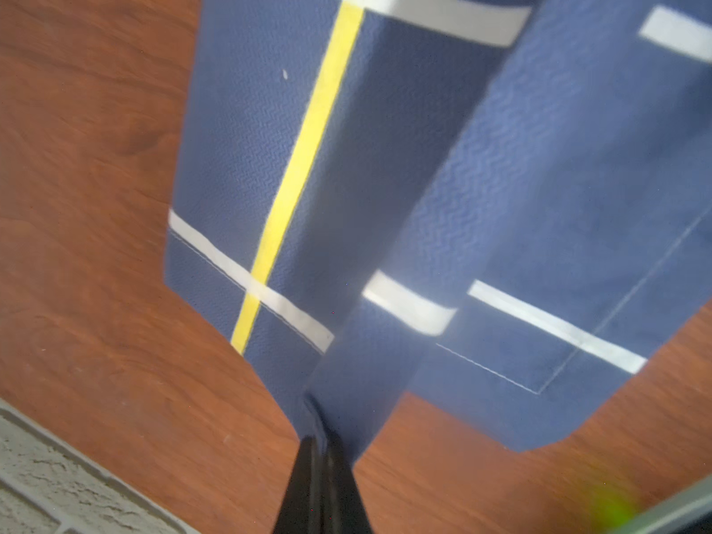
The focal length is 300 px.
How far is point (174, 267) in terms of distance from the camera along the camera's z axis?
0.588 feet

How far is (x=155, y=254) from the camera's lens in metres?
0.181

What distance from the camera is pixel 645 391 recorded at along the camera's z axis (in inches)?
6.39

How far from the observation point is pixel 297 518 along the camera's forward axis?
0.194 feet

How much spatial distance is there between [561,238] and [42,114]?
0.280 meters

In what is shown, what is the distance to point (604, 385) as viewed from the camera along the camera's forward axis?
0.527ft

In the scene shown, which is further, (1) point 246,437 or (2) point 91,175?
(1) point 246,437

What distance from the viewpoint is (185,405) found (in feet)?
0.724

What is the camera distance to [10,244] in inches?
7.78

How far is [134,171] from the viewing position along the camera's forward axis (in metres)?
0.165

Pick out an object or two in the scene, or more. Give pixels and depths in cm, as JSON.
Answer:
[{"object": "green glow", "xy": [609, 512], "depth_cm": 19.1}]

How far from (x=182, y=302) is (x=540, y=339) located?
20.7 centimetres

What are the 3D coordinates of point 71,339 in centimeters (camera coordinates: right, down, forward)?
(-23.2, 5.5, 22.0)

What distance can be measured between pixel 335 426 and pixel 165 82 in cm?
17.4

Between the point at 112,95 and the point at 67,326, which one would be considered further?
the point at 67,326

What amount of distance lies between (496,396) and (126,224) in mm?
240

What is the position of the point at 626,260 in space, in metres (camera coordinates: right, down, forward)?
(0.100, -0.002, 0.122)

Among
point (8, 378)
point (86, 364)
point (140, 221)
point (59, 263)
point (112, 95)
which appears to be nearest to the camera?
point (112, 95)
